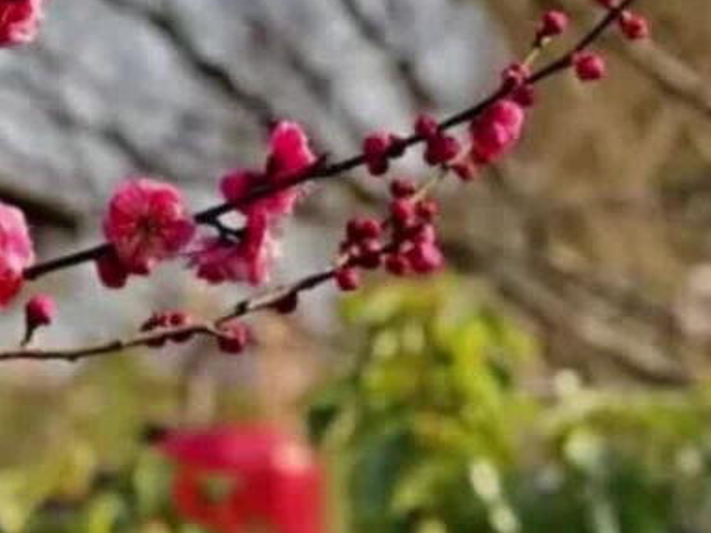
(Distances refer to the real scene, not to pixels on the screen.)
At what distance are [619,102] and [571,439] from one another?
4200 mm

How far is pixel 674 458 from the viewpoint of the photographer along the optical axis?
2.64 meters

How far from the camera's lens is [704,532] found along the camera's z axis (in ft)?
9.97

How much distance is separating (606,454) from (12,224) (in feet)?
5.11

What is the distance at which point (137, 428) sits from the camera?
9.35 ft

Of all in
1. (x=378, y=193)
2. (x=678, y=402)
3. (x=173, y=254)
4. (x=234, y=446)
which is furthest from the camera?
(x=234, y=446)

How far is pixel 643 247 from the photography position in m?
7.03

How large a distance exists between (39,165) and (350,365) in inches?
99.9

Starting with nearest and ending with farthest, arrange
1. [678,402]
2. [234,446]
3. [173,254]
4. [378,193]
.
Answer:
[173,254] < [678,402] < [378,193] < [234,446]

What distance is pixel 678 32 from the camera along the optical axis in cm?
603

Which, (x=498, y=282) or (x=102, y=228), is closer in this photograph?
(x=102, y=228)

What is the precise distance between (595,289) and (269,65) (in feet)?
3.35

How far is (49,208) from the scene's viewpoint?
5252mm

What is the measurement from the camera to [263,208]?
107cm

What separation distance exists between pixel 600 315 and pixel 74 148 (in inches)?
34.5

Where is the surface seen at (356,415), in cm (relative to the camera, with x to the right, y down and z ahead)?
(0, 12, 268)

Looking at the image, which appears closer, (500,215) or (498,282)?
(498,282)

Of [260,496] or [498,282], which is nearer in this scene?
[260,496]

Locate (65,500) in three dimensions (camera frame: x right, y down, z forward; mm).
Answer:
(-292, 236, 3226)

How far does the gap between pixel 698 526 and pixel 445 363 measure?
1.24 feet

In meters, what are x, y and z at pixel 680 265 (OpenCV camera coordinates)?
(0.69, 0.00, 6.89)

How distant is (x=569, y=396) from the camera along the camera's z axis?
2.62 metres

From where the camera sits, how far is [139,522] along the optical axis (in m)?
2.75
